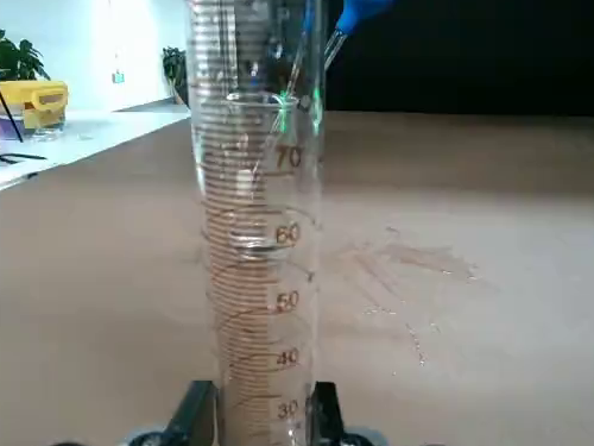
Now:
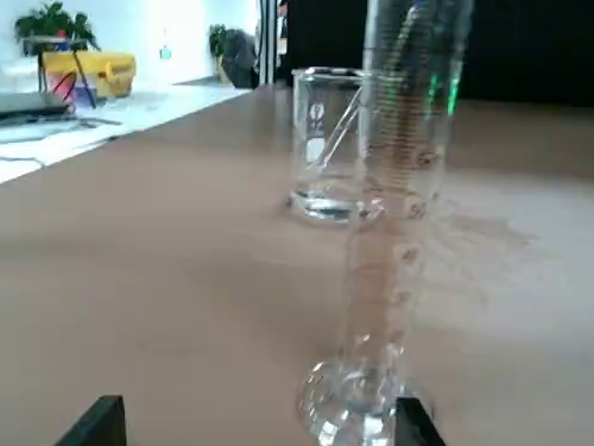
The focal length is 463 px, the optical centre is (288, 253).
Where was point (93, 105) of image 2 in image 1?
[19, 138]
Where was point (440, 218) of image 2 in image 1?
[376, 250]
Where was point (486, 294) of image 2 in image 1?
[424, 345]
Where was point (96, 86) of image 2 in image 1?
[23, 117]
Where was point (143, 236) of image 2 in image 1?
[34, 296]
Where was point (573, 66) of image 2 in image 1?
[513, 76]
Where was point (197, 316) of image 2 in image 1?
[74, 406]
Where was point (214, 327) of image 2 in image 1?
[91, 421]
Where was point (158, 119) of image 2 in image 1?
[88, 150]
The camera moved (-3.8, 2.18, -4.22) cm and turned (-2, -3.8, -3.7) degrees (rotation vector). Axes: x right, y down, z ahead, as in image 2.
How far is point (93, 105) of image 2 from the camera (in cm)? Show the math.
Match in image 1: (19, 138)
Lens distortion: small
Without the rotation = (19, 138) rotated by (2, 3.8, 3.7) degrees = (64, 109)
Shift in x = 64 - 93 = -29 px
Pixels from centre = 64 - 288 = -224 px
Depth = (focal length * move right - pixels from centre * move ahead) / shift = (463 * (-3.8) - (-224) * (-4.22)) / (-29) = (-1759.4 - 945.28) / (-29) = -2704.68 / (-29) = 93.3 cm
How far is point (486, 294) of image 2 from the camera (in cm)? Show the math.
Match in image 1: (424, 345)
Lens distortion: small
Without the rotation = (424, 345) rotated by (2, 3.8, 3.7) degrees = (451, 340)
Shift in y = 340 - 294 = 46 px
Pixels from centre = 340 - 253 = 87 px
Depth = (focal length * move down - pixels from centre * move ahead) / shift = (463 * 2.18 - 87 * (-4.22)) / 46 = (1009.34 - (-367.14)) / 46 = 1376.48 / 46 = 29.9 cm
